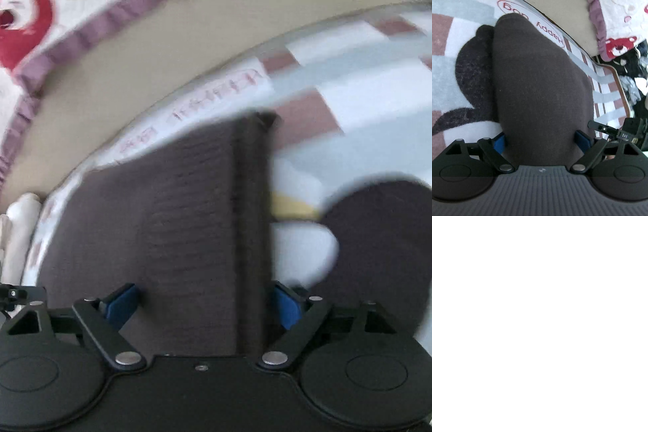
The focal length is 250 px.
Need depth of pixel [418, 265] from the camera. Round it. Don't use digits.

ten centimetres

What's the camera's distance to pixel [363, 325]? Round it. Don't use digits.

seven centimetres

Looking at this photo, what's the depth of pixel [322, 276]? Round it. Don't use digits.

thirteen centimetres

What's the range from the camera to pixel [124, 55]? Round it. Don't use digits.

thirty-two centimetres

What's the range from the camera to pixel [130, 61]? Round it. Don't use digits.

thirty-three centimetres

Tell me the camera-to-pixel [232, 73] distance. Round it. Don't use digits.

thirty-two centimetres

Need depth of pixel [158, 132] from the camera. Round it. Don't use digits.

thirty-five centimetres

